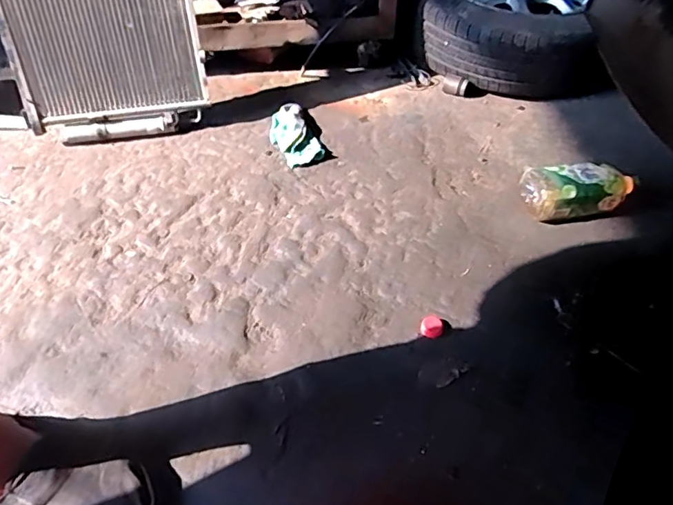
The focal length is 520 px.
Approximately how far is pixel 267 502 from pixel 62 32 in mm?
946

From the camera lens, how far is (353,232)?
0.927 meters

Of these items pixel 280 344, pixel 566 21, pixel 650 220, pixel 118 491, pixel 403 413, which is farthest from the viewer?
pixel 566 21

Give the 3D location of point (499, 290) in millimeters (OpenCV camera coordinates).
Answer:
(264, 62, 839)

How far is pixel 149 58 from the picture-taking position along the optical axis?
106.9 centimetres

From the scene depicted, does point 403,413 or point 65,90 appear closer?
point 403,413

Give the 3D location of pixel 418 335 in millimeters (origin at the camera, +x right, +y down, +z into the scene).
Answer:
(124, 125, 779)

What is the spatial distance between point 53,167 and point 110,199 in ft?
0.564

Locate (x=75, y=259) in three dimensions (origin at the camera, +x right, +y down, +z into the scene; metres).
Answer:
(-0.443, 0.012, 0.881)

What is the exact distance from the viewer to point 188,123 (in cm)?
113.7

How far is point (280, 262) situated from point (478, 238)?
0.355 meters

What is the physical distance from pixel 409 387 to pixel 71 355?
49.2cm

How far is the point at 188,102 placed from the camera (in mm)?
1108

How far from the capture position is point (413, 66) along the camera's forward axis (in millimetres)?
1311

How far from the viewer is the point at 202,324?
31.35 inches

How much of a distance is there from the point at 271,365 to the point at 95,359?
0.257 m

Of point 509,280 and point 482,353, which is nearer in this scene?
point 482,353

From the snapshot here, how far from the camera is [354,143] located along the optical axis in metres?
1.121

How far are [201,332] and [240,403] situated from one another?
13.7 centimetres

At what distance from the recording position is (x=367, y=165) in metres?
1.064

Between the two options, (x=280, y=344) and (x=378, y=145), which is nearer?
(x=280, y=344)

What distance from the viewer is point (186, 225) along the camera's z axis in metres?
0.936

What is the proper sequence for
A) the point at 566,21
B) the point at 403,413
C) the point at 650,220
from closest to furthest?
the point at 403,413 → the point at 650,220 → the point at 566,21
